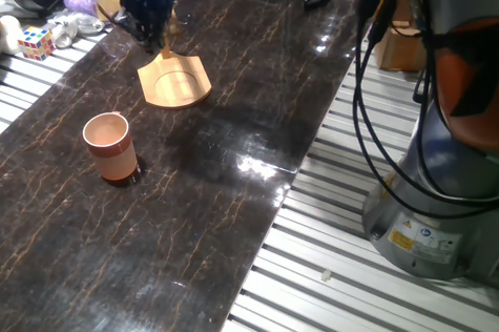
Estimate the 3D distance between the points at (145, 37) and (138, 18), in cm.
3.5
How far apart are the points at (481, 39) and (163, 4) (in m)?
0.51
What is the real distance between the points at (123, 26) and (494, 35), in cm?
50.2
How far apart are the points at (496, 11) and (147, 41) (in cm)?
52.0
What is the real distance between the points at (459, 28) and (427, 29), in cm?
4.7
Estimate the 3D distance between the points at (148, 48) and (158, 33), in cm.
3.3
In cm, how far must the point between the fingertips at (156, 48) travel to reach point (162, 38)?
2.4
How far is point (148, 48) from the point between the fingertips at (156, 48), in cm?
2.6
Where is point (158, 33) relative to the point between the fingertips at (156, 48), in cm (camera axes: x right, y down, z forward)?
0.6, -2.4, -1.6
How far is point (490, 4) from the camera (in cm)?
44.5
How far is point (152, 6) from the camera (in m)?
0.77
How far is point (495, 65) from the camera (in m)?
0.46
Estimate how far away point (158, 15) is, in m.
0.78
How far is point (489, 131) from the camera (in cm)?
48.4
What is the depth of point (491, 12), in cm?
44.7
